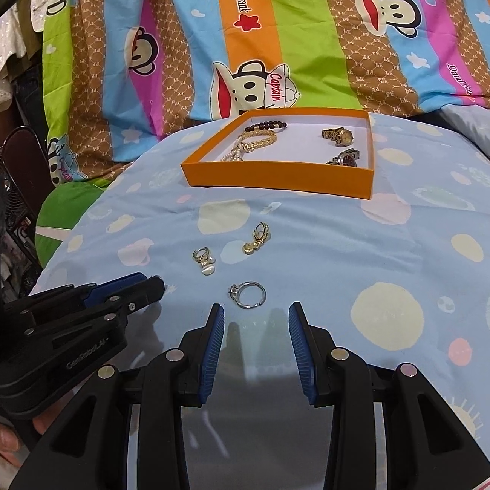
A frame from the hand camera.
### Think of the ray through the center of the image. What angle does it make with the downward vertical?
45 deg

